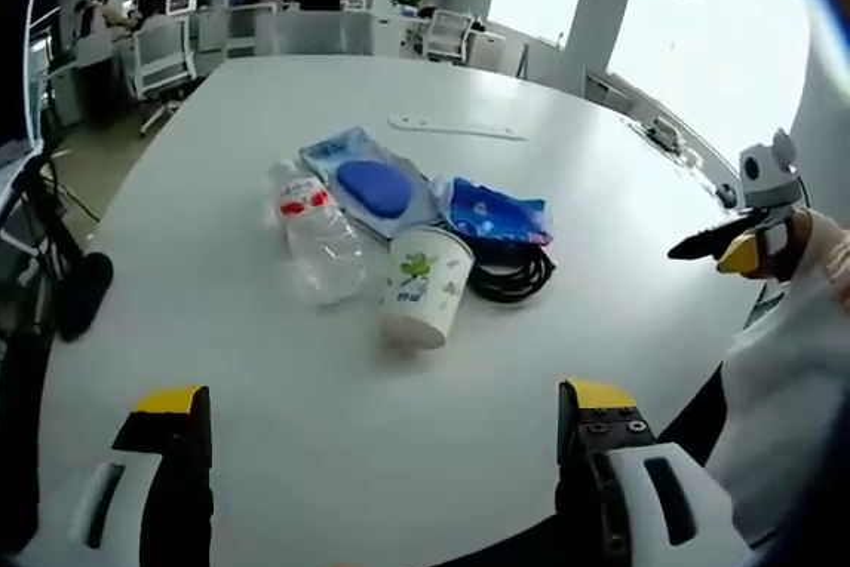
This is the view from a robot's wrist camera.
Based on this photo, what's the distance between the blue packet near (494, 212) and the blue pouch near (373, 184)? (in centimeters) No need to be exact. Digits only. 15
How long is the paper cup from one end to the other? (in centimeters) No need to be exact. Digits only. 10
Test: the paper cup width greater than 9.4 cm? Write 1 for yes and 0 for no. 0
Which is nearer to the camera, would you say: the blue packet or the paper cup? paper cup
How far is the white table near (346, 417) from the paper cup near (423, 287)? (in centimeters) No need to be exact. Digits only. 11
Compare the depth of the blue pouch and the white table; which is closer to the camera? white table
